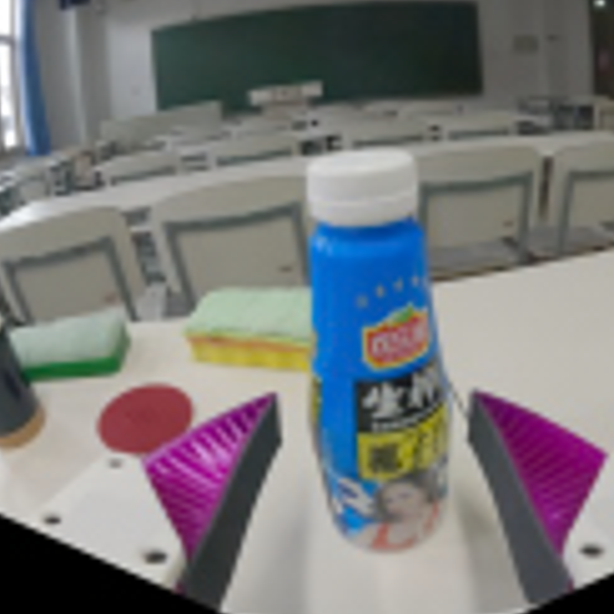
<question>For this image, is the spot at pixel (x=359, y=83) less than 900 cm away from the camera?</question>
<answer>Yes.</answer>
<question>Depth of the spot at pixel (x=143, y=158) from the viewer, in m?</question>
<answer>2.000</answer>
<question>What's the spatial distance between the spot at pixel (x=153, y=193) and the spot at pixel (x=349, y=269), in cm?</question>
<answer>122.8</answer>
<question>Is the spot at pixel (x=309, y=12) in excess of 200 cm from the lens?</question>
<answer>Yes.</answer>
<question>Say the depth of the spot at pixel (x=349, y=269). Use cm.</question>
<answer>15.1</answer>
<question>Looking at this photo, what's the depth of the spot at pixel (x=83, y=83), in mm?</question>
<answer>5055</answer>
